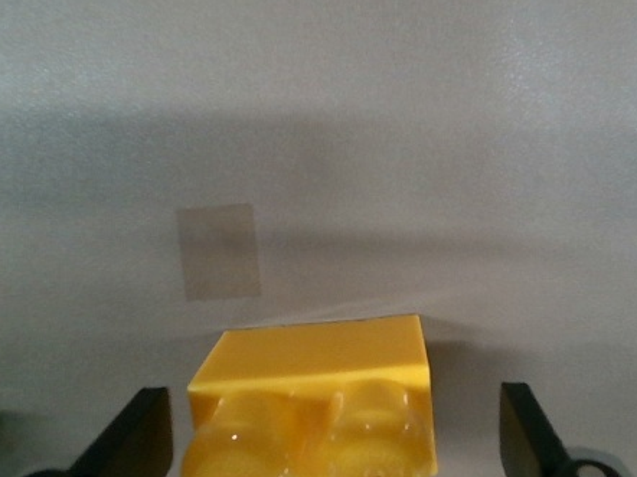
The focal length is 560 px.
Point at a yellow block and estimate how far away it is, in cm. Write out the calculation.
Location: (300, 405)
Endpoints: (196, 431), (431, 413)
Span in the image = √((431 - 196)² + (431 - 413)²) = 236 px
True span ≈ 6.0 cm
Distance from the camera = focal length × true span / span in the image = 560 × 6.0 / 236 = 14.2 cm
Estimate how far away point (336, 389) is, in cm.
14.8
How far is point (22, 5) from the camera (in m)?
0.167
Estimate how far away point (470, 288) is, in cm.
17.8
